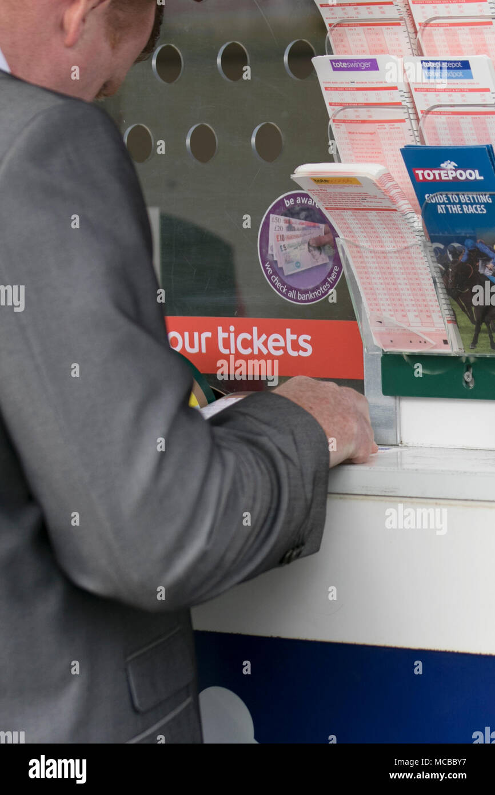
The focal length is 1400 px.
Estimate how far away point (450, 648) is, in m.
1.187
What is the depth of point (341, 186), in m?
1.245
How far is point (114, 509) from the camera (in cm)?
95.5
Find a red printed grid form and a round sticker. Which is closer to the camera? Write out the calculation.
Red printed grid form: at (376, 142), depth ≈ 128.0 cm
Round sticker: at (299, 250), depth ≈ 144.1 cm
Depths: 128.0 < 144.1
Closer: red printed grid form
